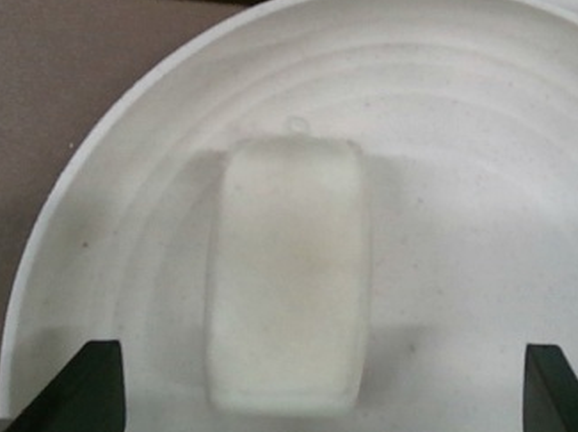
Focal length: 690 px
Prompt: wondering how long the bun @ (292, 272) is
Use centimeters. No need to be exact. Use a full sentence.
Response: The physical length of the bun @ (292, 272) comes to roughly 6 centimeters.

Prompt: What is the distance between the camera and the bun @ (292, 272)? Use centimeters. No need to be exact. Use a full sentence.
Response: Seen from the camera, the bun @ (292, 272) lies at a depth of 15 centimeters.

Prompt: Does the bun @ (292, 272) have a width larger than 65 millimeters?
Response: No

